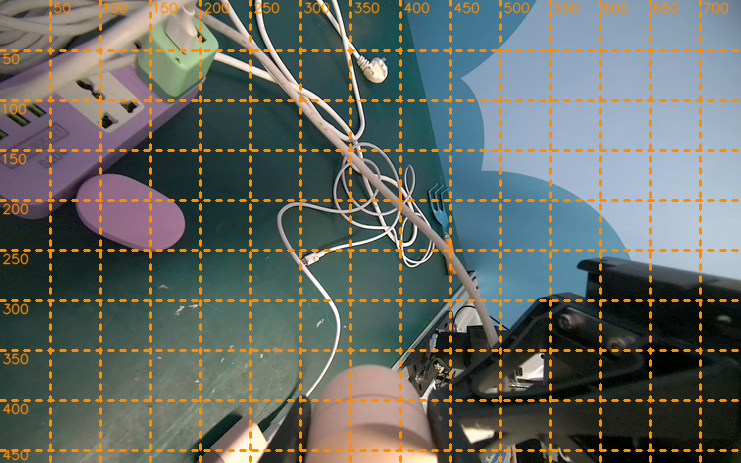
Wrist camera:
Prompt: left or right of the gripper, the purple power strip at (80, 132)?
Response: Left

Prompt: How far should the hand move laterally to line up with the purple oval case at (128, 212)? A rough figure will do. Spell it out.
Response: Left by sixteen centimetres

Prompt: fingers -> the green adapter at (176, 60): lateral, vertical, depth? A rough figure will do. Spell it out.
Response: Left by twelve centimetres, up by twelve centimetres, forward by fourteen centimetres

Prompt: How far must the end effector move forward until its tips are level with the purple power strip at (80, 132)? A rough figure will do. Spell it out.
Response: Eleven centimetres

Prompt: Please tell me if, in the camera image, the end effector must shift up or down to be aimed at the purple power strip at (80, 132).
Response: Up

